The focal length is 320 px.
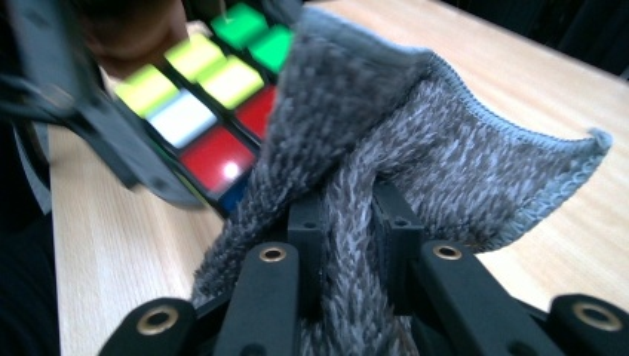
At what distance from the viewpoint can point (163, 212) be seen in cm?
23.1

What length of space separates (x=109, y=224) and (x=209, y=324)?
0.657 ft

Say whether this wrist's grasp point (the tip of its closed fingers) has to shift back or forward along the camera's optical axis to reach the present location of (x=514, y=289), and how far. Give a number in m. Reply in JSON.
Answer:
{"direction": "forward", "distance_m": 0.090}

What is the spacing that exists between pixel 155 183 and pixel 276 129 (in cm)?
3.7

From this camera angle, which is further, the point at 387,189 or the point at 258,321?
the point at 387,189

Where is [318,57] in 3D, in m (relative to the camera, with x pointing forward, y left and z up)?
(0.072, -0.001, 0.027)

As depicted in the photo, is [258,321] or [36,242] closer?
[258,321]

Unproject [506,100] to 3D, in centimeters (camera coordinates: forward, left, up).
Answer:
(35.6, -21.4, 8.6)

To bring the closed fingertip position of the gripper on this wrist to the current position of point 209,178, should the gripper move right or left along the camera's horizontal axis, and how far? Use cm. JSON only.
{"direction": "left", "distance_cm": 4.0}

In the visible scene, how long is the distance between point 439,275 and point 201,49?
4.12 inches

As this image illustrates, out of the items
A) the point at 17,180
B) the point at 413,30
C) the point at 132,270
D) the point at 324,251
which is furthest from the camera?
the point at 413,30

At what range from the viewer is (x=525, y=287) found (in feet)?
0.670

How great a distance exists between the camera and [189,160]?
97 millimetres

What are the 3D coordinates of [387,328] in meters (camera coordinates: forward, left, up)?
(0.073, -0.017, -0.034)

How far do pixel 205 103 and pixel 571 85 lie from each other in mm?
452

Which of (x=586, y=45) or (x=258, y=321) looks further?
(x=586, y=45)

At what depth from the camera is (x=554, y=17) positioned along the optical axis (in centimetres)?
130.0

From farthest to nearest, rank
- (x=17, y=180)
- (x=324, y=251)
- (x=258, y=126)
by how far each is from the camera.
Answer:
(x=17, y=180) → (x=258, y=126) → (x=324, y=251)

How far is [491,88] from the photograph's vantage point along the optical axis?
0.371m

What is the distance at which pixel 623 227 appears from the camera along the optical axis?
9.44 inches

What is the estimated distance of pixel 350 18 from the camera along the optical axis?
1.619ft

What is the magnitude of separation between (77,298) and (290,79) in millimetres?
197

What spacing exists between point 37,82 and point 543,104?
0.426m

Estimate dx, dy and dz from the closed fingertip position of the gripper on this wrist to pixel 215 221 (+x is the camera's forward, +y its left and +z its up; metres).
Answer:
(0.116, 0.078, -0.025)

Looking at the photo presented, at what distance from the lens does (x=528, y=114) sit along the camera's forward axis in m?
0.338

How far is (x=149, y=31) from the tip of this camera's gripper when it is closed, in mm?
112

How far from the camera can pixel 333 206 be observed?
0.085 meters
